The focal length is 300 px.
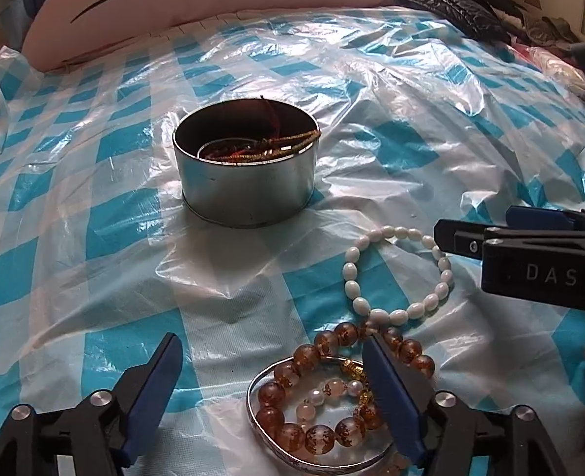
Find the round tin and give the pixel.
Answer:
[245, 161]

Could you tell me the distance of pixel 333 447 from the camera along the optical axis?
9.3cm

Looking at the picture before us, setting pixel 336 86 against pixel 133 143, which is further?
pixel 336 86

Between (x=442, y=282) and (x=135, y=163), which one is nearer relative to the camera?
(x=442, y=282)

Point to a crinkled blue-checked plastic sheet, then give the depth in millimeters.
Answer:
(51,259), 161 millimeters

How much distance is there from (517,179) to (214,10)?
81.2cm

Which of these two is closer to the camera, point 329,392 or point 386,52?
point 329,392

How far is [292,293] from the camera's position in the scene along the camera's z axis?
15.3 cm

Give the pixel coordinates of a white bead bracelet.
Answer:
(396,278)

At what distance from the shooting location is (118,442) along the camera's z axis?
51mm

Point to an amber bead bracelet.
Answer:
[312, 426]

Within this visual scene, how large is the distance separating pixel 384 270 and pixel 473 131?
0.18 m

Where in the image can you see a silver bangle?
[321, 468]

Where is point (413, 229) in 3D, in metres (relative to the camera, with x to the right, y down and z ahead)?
(0.078, -0.006, 0.184)

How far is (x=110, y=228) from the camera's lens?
177 millimetres

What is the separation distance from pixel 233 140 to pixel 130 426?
0.21 m

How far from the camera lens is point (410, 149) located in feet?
0.78

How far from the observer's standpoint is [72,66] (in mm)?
546

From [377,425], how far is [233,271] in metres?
0.11

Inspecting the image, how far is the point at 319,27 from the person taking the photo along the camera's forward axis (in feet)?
1.89

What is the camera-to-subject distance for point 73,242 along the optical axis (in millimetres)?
170

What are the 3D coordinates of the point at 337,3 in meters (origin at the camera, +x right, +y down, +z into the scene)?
(0.144, -0.688, 0.683)
